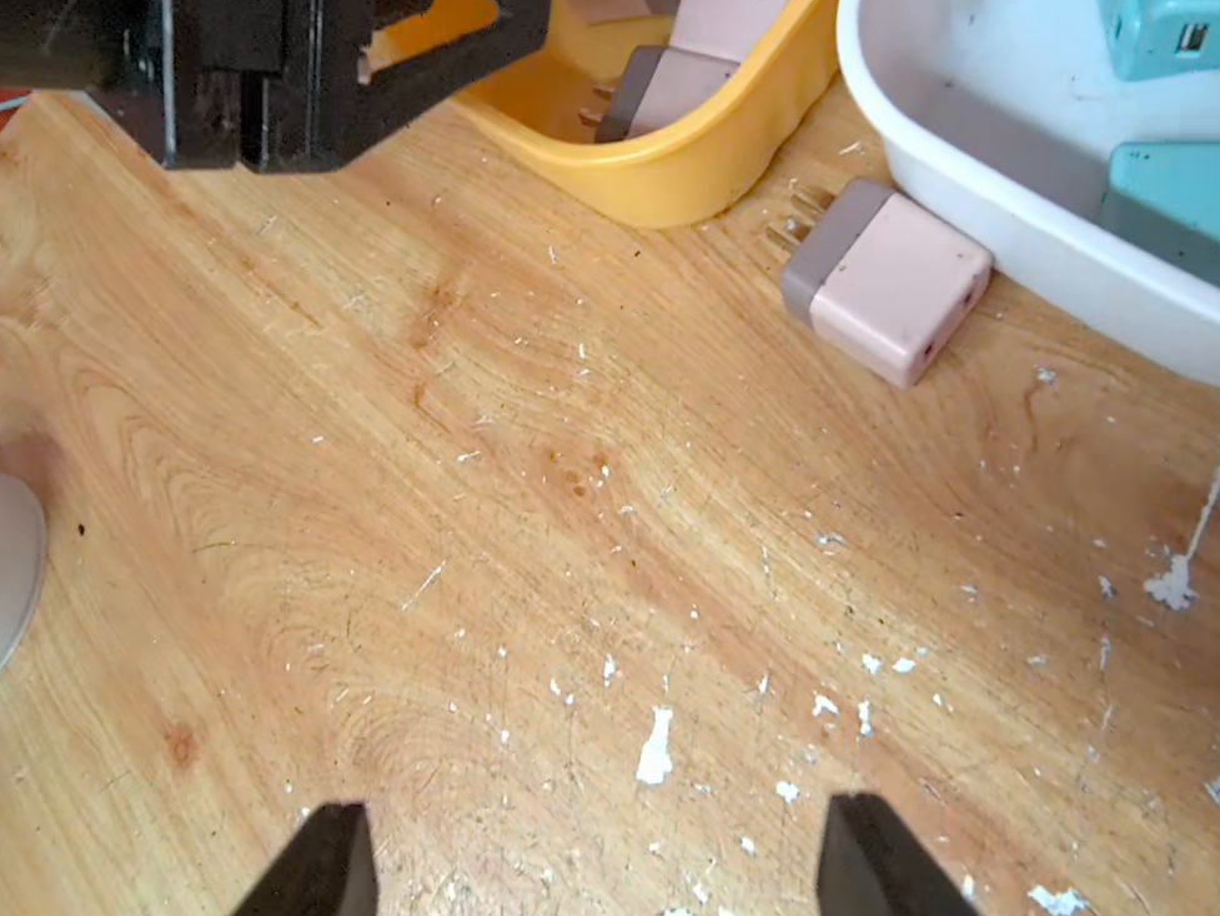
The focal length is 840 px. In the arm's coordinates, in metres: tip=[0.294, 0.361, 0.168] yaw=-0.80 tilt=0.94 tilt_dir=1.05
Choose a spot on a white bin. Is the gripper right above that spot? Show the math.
White bin: pixel (978, 89)
Going straight down, the gripper lands at: (795, 803)
Gap right in the image ~ 0.077 m
Gap up in the image ~ 0.196 m
Image right, in the arm's axes = (cos(yaw), sin(yaw)) = (cos(-0.80), sin(-0.80)) = (0.697, -0.717)
Image up, in the arm's axes = (-sin(yaw), cos(yaw)) = (0.717, 0.697)
Move = gap right * image right + gap up * image up = 0.077 * (0.697, -0.717) + 0.196 * (0.717, 0.697) = (0.194, 0.081) m
Target = tip + move = (0.294, 0.361) + (0.194, 0.081) = (0.488, 0.442) m
Length of the move = sqrt(0.194**2 + 0.081**2) = 0.210 m
Lined up (within 0.02 m)? 0.210 >= 0.02, so no
